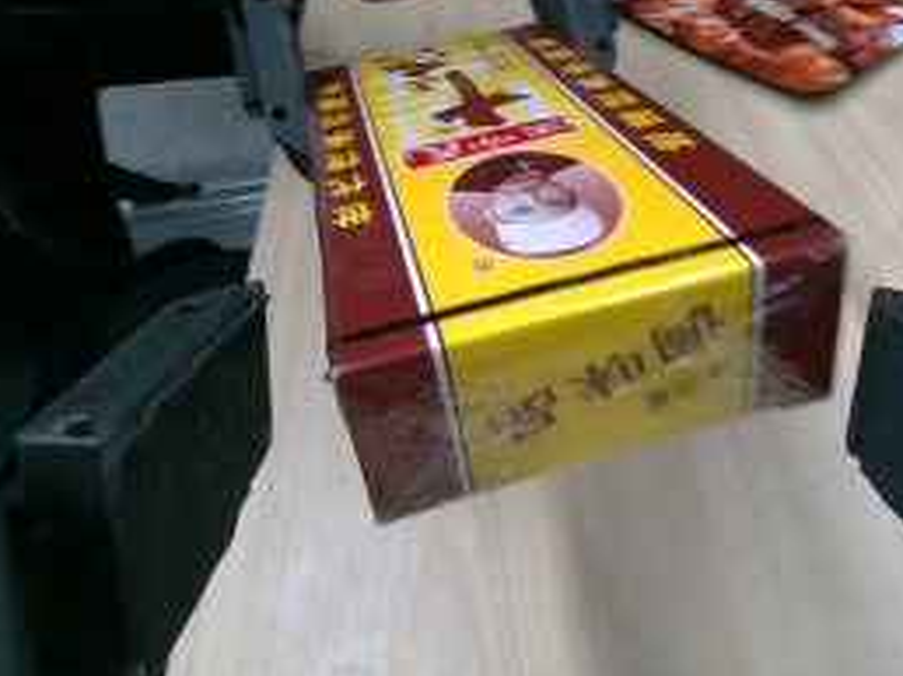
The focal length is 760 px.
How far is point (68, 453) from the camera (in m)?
0.060
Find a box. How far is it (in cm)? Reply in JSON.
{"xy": [582, 281], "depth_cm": 8.6}
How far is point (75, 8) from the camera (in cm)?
34.6
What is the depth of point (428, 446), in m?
0.085
